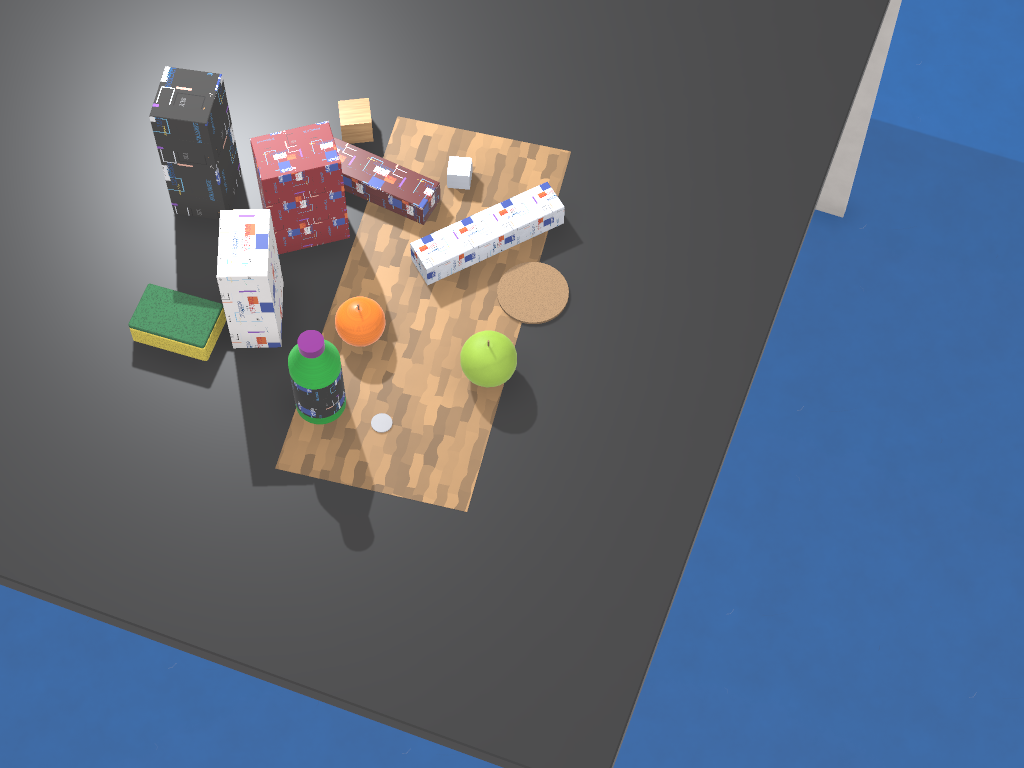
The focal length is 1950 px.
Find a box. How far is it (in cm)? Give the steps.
Location: (487, 233)
Edges: (415, 265), (559, 200)
Size in the image = sqrt((559 - 415)^2 + (265 - 200)^2) = 158 px
True size: about 19.9 cm
Depth = focal length * true size / size in the image = 1950 * 19.9 / 158 = 245.6 cm
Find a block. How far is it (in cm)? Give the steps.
Location: (355, 120)
Edges: (353, 99), (357, 142)
Size in the image = sqrt((357 - 353)^2 + (142 - 99)^2) = 43 px
True size: about 5.4 cm
Depth = focal length * true size / size in the image = 1950 * 5.4 / 43 = 244.9 cm
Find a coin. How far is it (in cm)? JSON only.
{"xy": [381, 422], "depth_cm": 229.7}
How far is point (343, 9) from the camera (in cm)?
261.2
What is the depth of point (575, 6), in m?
2.62
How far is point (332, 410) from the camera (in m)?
2.28
